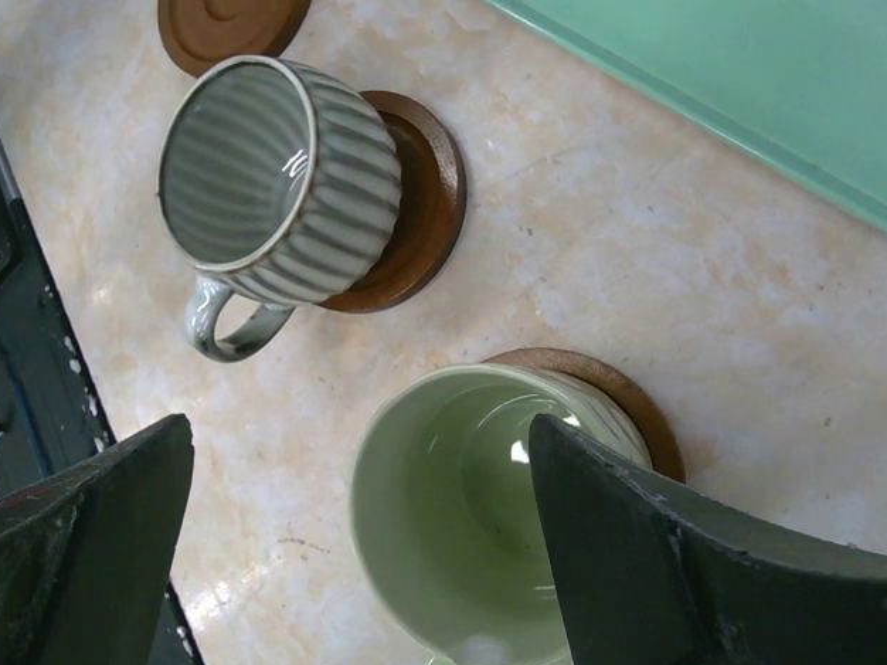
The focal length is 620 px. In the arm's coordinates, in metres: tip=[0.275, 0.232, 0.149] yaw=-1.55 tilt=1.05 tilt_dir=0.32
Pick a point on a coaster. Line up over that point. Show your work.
Coaster: pixel (424, 237)
Where the gripper would land: (498, 422)
Offset right in the image: about -0.033 m
Offset up in the image: about 0.085 m
Image right, in the arm's axes = (cos(yaw), sin(yaw)) = (cos(-1.55), sin(-1.55)) = (0.021, -1.000)
Image up, in the arm's axes = (-sin(yaw), cos(yaw)) = (1.000, 0.021)
Move = offset right * image right + offset up * image up = -0.033 * (0.021, -1.000) + 0.085 * (1.000, 0.021) = (0.084, 0.035) m
Goal = tip + move = (0.275, 0.232) + (0.084, 0.035) = (0.359, 0.267) m
Length of the move = sqrt(0.084^2 + 0.035^2) = 0.091 m
Lined up to begin with (within 0.02 m)? 0.091 >= 0.02, so no
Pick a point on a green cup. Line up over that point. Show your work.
Green cup: pixel (445, 518)
Where the gripper would land: (498, 422)
Offset right in the image: about -0.014 m
Offset up in the image: about -0.036 m
Image right, in the arm's axes = (cos(yaw), sin(yaw)) = (cos(-1.55), sin(-1.55)) = (0.021, -1.000)
Image up, in the arm's axes = (-sin(yaw), cos(yaw)) = (1.000, 0.021)
Move = offset right * image right + offset up * image up = -0.014 * (0.021, -1.000) + (-0.036) * (1.000, 0.021) = (-0.036, 0.013) m
Goal = tip + move = (0.275, 0.232) + (-0.036, 0.013) = (0.239, 0.245) m
Length of the move = sqrt((-0.036)^2 + 0.013^2) = 0.038 m
Lined up to begin with (within 0.02 m)? 0.038 >= 0.02, so no
